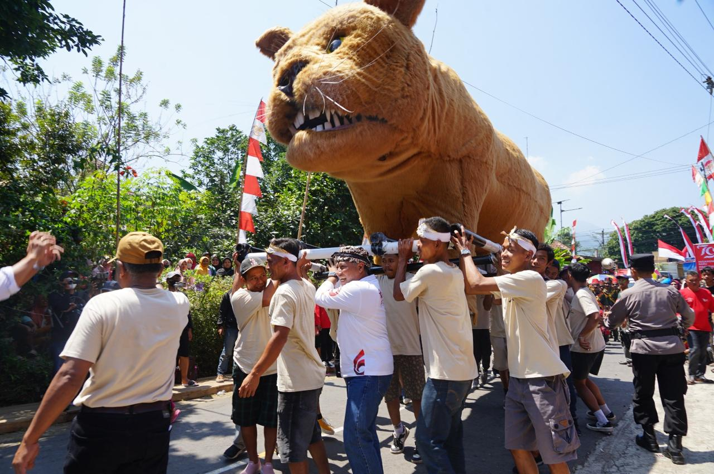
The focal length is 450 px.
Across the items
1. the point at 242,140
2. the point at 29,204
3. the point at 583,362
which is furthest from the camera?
the point at 242,140

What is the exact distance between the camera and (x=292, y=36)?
3463mm

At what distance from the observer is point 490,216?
493cm

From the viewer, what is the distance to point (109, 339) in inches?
79.8

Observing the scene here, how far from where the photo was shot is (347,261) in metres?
3.22

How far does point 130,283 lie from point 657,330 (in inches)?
165

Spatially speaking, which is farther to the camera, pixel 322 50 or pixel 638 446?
pixel 638 446

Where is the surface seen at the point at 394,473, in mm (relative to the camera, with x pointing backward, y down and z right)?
(-3561, 1870, 293)

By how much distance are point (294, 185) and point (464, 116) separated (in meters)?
10.4

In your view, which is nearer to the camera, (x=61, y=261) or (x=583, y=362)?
(x=583, y=362)

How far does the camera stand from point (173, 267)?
44.5ft

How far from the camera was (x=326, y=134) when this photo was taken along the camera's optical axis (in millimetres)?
3086

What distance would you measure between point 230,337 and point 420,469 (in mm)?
3604

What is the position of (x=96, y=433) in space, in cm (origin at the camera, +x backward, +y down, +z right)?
(-195, 85, -113)

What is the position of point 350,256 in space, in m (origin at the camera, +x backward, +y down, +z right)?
(-3.23, 0.14, -0.05)

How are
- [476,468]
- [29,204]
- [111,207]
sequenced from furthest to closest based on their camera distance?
1. [111,207]
2. [29,204]
3. [476,468]

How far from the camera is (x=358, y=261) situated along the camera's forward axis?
3.24 m

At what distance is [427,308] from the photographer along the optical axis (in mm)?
3002

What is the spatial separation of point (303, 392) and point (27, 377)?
4.80 meters

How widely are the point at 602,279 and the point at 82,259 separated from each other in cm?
1549

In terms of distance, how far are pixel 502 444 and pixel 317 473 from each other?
5.93 feet

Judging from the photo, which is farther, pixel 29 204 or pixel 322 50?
pixel 29 204

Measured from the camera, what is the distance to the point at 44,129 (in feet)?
22.0
